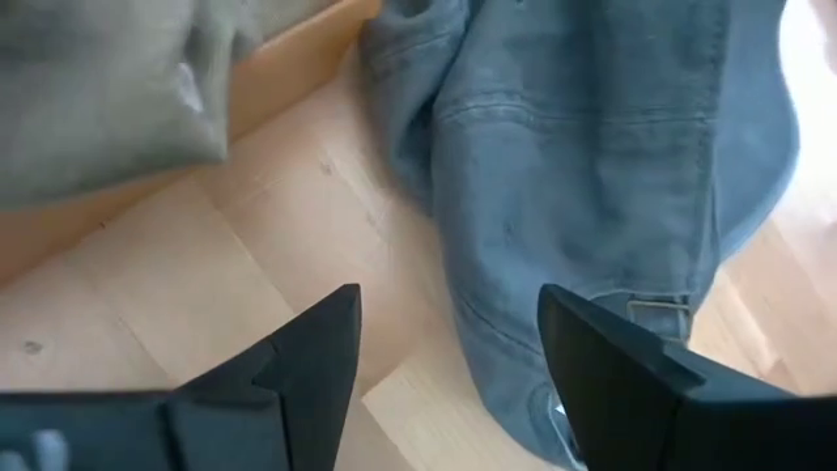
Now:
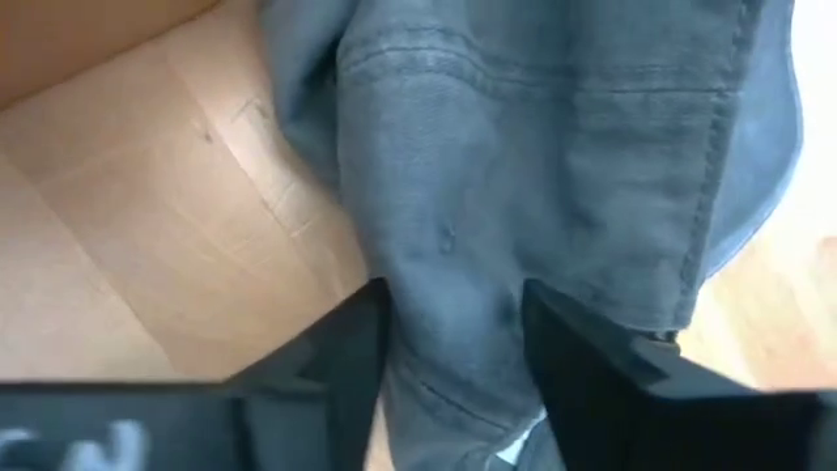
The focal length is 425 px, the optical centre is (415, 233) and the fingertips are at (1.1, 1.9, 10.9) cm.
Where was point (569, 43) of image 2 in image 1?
[594, 90]
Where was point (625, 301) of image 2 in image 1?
[648, 275]
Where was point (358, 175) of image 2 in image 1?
[447, 193]
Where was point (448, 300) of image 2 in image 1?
[513, 275]
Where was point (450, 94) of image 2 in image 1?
[514, 134]
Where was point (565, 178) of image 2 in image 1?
[597, 184]
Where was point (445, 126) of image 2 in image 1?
[510, 156]
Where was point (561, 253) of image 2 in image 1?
[596, 240]
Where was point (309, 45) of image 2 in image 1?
[412, 104]
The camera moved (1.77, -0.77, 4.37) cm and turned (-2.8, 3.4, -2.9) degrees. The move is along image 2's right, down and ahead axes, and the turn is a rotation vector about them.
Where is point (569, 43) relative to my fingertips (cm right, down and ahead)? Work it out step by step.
Same point in image 1: (594, 90)
Lens distortion: small
With the camera's turn undone = (594, 90) rotated by (2.8, -3.4, 2.9) degrees = (575, 79)
Shift in y = 79 - 43 = 36 px
Pixels from centre = 79 - 233 = -154 px
Depth = (focal length * move down - pixels from centre * move ahead) / shift = (425 * (-0.77) - (-154) * 4.37) / 36 = (-327.25 - (-672.98)) / 36 = 345.73 / 36 = 9.6 cm
Right of the camera = (x - centre x) * depth / focal length = (569 - 415) * 9.6 / 425 = 3.5 cm
Down from the camera = (y - centre y) * depth / focal length = (43 - 233) * 9.6 / 425 = -4.3 cm
From the fingertips = (right, down, depth) - fingertips = (3.5, -4.3, 9.6) - (1.1, 1.9, 10.9) = (2.4, -6.2, -1.3) cm
Would the fingertips close on that exact spot? no
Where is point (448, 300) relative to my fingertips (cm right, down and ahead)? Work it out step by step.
Same point in image 1: (513, 275)
Lens distortion: small
With the camera's turn undone = (513, 275) rotated by (2.8, -3.4, 2.9) degrees = (485, 258)
Shift in y = 258 - 300 = -42 px
Pixels from centre = 258 - 233 = 25 px
Depth = (focal length * move down - pixels from centre * move ahead) / shift = (425 * (-0.77) - 25 * 4.37) / (-42) = (-327.25 - 109.25) / (-42) = -436.5 / (-42) = 10.4 cm
Right of the camera = (x - centre x) * depth / focal length = (448 - 415) * 10.4 / 425 = 0.8 cm
Down from the camera = (y - centre y) * depth / focal length = (300 - 233) * 10.4 / 425 = 1.6 cm
From the fingertips = (right, down, depth) - fingertips = (0.8, 1.6, 10.4) - (1.1, 1.9, 10.9) = (-0.3, -0.3, -0.5) cm
Would the fingertips close on that exact spot? yes
